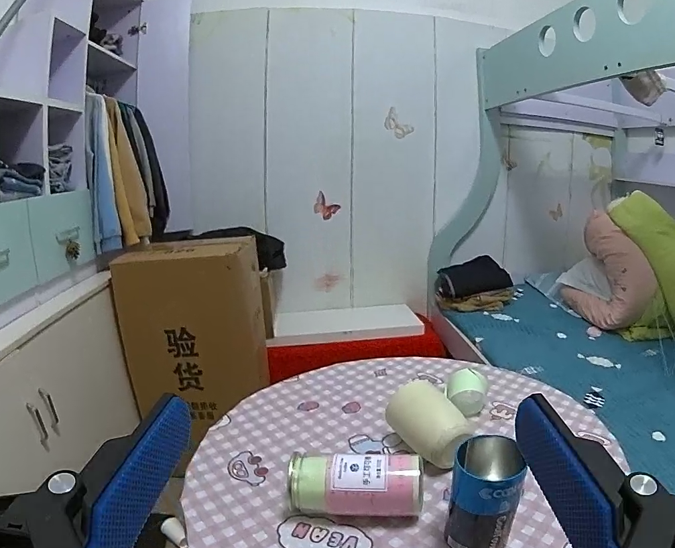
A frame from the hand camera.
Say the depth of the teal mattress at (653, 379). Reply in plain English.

Estimated at 1.012 meters.

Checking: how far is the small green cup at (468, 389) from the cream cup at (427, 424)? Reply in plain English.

Just about 0.122 meters.

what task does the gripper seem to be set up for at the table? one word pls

Grasping

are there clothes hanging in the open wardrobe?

Yes, several garments are hanging on the left.

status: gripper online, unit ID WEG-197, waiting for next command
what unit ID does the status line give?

The unit ID is WEG-197.

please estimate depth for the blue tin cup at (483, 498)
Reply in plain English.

It's 0.282 meters away.

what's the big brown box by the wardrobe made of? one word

Cardboard

